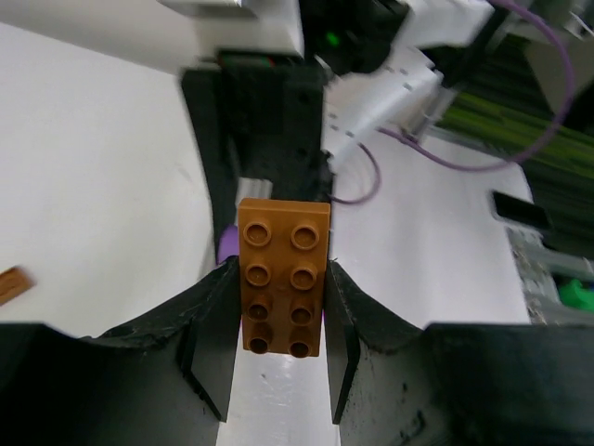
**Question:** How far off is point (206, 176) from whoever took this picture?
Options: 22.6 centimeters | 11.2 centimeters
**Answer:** 22.6 centimeters

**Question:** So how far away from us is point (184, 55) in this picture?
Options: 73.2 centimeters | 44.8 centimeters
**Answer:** 73.2 centimeters

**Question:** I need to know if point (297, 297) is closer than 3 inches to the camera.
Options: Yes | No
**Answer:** No

